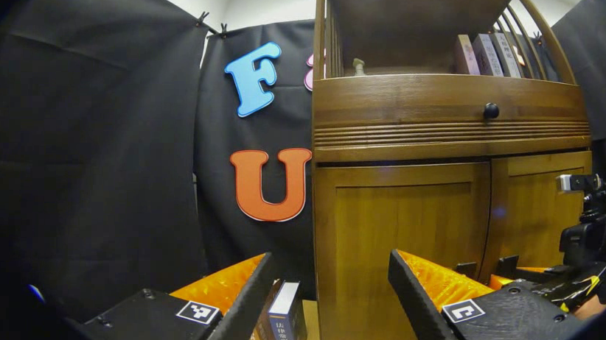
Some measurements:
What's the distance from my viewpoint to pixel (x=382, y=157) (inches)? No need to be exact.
12 inches.
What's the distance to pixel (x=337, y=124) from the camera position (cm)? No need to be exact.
33 centimeters.
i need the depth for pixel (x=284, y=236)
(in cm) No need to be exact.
83 centimeters.
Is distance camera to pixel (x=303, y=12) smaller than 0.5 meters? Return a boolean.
False
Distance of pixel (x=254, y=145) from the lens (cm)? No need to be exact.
87 centimeters.
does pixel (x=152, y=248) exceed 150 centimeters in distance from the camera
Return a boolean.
False
